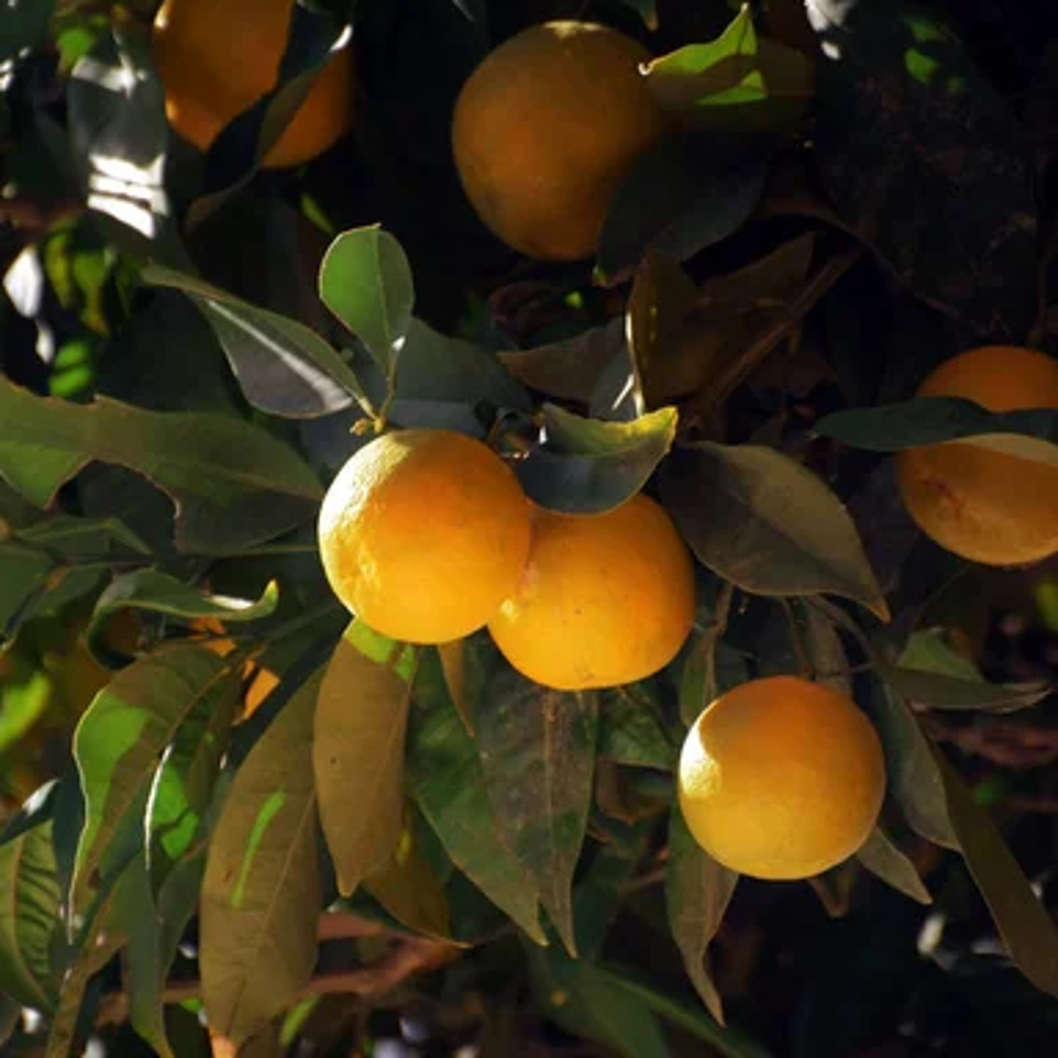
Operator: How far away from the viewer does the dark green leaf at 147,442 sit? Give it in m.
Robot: I'd say 0.913 m.
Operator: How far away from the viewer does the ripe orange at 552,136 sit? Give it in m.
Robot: I'd say 0.940 m.
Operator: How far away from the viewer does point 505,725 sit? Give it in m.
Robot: I'd say 0.920 m.
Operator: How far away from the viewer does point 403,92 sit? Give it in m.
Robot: I'd say 1.029 m.
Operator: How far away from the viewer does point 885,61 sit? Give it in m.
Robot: I'd say 0.929 m.
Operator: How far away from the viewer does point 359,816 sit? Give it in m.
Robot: I'd say 0.913 m.
